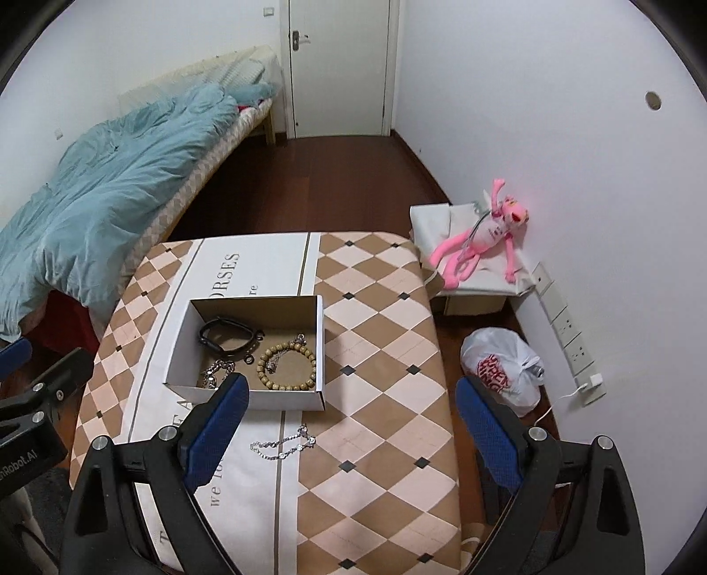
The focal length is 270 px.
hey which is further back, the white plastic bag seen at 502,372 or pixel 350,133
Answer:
Pixel 350,133
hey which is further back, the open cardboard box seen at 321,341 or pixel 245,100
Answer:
Pixel 245,100
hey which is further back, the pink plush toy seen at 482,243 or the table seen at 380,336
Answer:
The pink plush toy
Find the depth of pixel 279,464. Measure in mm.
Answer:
259mm
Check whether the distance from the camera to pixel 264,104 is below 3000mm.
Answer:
Yep
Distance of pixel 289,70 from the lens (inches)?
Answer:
62.4in
